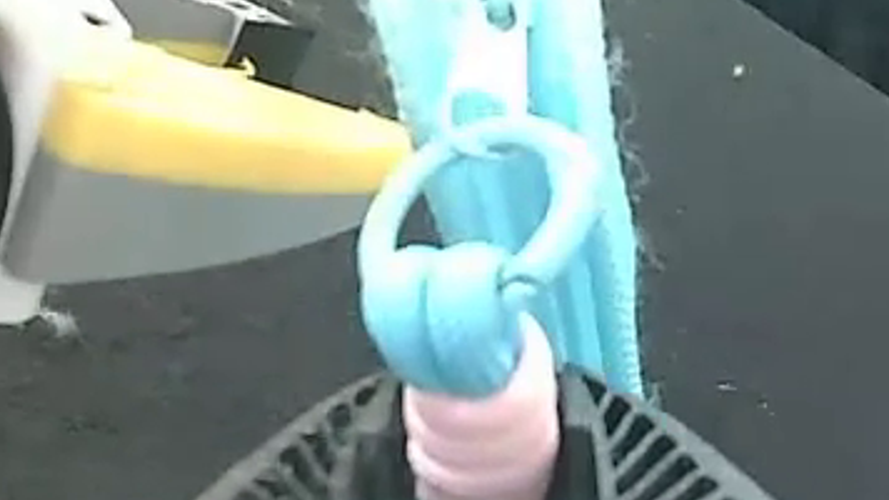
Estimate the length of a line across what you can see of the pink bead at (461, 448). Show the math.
Physical size ≈ 1.6 cm
Endpoints: (407, 455), (559, 438)
Apparent size = √((559 − 407)² + (455 − 438)²) = 153 px
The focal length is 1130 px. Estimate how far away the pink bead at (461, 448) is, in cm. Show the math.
Depth = focal length × physical size ÷ apparent size = 1130 × 1.6 ÷ 153 = 11.8 cm
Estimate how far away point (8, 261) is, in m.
0.126
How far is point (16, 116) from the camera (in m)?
0.120
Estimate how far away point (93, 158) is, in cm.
12.4
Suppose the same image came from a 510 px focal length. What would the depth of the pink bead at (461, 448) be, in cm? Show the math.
Depth = focal length × physical size ÷ apparent size = 510 × 1.6 ÷ 153 = 5.3 cm
